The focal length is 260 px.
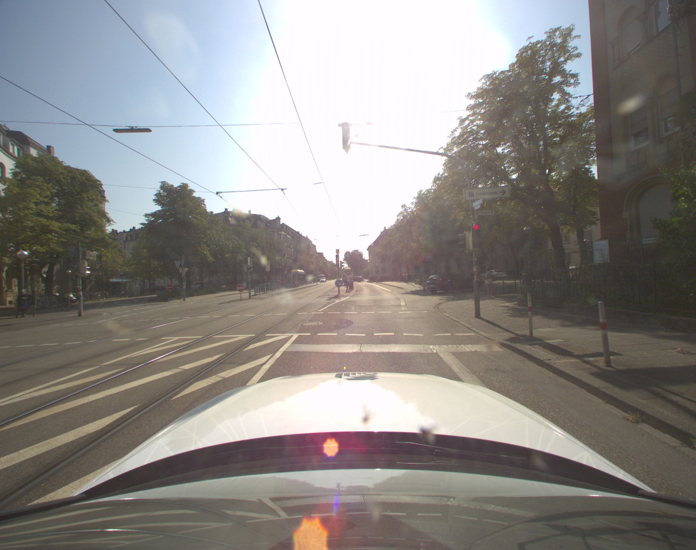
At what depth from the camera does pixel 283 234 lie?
77.7m

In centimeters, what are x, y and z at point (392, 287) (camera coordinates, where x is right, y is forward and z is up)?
(485, 3177, -171)

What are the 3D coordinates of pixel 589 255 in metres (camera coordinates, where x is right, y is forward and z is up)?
(10.43, 11.49, 0.78)

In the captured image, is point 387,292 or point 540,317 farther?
point 387,292

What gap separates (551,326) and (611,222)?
9.74 m

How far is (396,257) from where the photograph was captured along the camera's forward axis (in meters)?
58.3

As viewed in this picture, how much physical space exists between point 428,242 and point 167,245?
30687 mm

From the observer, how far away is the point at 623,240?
32.3 ft

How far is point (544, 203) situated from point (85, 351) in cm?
2107

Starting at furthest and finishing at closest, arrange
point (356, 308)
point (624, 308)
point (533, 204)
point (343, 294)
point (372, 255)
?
1. point (372, 255)
2. point (343, 294)
3. point (533, 204)
4. point (356, 308)
5. point (624, 308)

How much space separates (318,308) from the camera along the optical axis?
1247 centimetres

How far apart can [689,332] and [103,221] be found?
1779 inches

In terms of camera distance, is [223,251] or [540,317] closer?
[540,317]

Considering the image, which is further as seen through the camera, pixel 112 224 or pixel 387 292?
pixel 112 224

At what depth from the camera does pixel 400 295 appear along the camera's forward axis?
18934 mm

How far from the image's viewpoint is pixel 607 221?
12249mm

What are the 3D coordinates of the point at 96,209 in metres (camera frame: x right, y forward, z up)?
(-29.40, 29.88, 7.20)

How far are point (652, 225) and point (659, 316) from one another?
2013mm

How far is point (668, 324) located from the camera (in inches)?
209

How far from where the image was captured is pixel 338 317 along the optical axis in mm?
9346

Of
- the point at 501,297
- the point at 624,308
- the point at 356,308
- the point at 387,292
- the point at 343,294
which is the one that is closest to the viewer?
the point at 624,308

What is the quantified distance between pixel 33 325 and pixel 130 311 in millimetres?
4382

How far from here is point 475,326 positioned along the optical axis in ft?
24.0
